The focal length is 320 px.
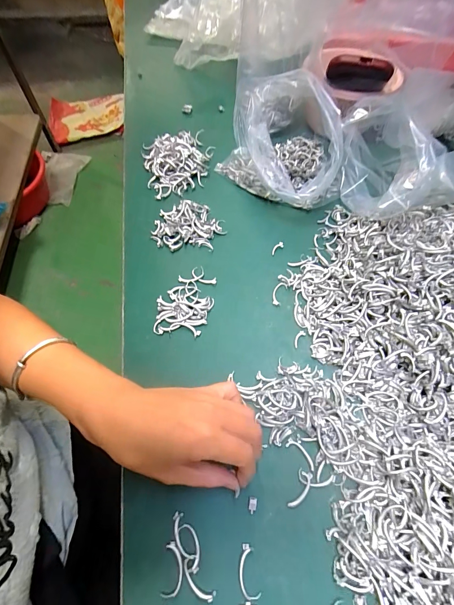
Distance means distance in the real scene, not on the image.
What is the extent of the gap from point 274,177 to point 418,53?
40.4 cm

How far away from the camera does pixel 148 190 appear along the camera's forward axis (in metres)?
0.454

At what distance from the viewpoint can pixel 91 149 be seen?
167.0 centimetres

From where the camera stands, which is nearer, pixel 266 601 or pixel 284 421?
pixel 266 601

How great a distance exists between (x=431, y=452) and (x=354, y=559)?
0.332 ft

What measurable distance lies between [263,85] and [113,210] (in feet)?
3.717

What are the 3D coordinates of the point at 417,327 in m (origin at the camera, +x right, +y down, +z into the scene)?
(0.185, 0.024, 0.310)

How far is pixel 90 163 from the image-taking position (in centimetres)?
159.1

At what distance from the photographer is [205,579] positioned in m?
0.230

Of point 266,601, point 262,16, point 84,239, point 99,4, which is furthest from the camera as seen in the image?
point 99,4

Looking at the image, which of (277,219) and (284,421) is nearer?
(284,421)

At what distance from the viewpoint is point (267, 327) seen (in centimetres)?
34.6

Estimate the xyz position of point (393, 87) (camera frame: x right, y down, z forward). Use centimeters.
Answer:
(24.3, -31.4, 46.6)

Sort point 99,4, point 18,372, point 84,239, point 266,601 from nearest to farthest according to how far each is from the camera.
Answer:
point 266,601 → point 18,372 → point 84,239 → point 99,4

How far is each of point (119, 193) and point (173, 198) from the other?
3.690ft

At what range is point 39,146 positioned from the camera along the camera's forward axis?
1.676 meters

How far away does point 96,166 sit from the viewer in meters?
1.591

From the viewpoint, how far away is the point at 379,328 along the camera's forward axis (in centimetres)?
31.9

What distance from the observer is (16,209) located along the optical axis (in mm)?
1330

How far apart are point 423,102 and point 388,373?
534mm

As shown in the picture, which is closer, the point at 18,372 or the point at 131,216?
the point at 18,372

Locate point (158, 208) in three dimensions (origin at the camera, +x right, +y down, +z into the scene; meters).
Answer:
(-0.092, -0.126, 0.429)

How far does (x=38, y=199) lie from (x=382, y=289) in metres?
1.507
